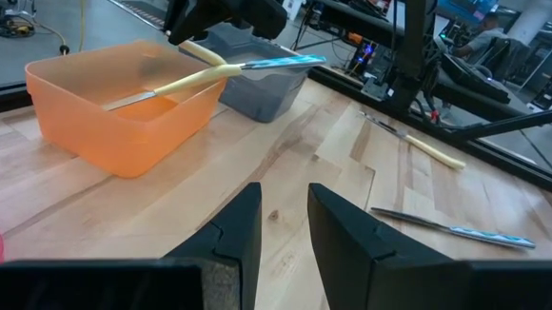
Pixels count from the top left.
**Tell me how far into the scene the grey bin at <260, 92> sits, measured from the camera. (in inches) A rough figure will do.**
around 17 in

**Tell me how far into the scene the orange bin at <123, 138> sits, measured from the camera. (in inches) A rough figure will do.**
around 10 in

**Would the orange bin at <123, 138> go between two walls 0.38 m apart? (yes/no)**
yes

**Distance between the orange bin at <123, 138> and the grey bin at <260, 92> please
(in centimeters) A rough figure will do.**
around 23 cm

